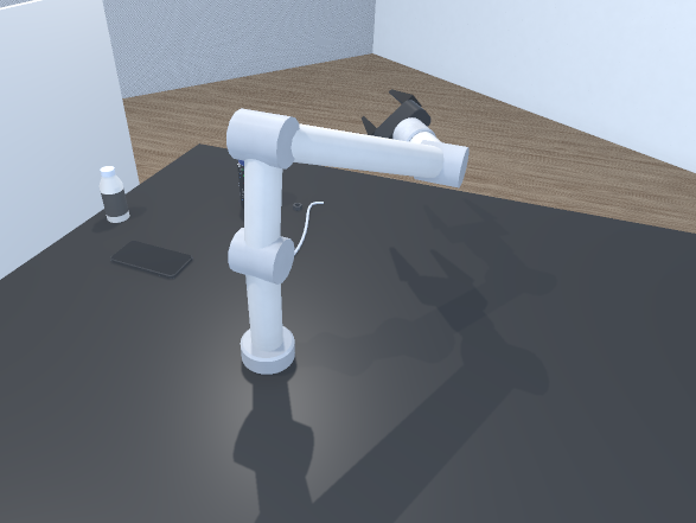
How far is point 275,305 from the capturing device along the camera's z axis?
776mm

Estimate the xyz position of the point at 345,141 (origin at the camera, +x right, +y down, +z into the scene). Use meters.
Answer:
(-0.003, -0.160, 0.714)

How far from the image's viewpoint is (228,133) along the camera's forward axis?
2.111 feet

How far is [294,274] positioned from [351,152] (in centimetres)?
37.3

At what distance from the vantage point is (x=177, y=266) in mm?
1027

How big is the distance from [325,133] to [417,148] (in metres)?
0.17

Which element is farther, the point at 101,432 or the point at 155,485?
the point at 101,432

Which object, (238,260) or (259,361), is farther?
(259,361)

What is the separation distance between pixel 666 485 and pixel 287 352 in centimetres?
51.6

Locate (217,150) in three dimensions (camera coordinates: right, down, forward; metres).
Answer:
(-0.371, -0.317, 1.489)

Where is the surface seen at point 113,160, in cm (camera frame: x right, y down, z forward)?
(-71.6, -30.7, 156.9)

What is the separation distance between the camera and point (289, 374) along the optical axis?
0.83m

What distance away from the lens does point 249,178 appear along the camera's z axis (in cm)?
66.9

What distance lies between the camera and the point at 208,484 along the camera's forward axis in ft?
2.22

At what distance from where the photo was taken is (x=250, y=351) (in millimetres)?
817

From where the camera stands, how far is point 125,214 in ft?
3.82

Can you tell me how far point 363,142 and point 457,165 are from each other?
171mm

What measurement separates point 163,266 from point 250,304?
340 mm

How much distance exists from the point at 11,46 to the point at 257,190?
92.1 centimetres

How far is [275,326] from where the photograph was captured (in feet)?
2.62
